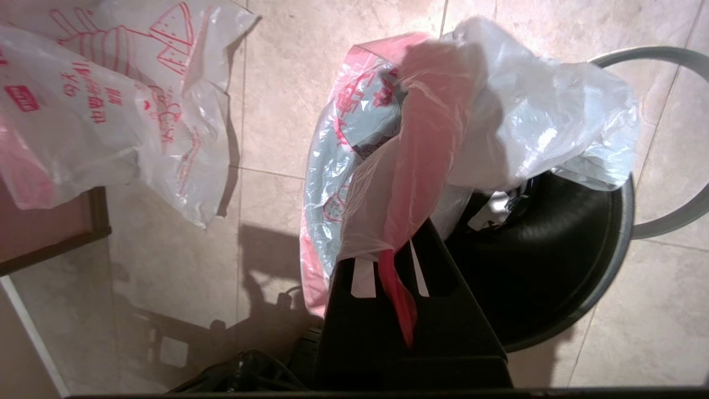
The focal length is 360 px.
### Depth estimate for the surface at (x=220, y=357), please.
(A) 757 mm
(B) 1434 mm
(A)

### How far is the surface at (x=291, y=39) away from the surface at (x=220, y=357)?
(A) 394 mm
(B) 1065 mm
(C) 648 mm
(C)

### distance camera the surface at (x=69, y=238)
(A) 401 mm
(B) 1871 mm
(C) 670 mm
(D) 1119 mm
(C)

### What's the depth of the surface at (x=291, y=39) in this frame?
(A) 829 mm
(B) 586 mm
(B)

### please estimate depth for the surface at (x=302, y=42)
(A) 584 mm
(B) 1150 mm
(A)

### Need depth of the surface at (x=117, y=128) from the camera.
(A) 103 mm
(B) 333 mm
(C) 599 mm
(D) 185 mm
(C)

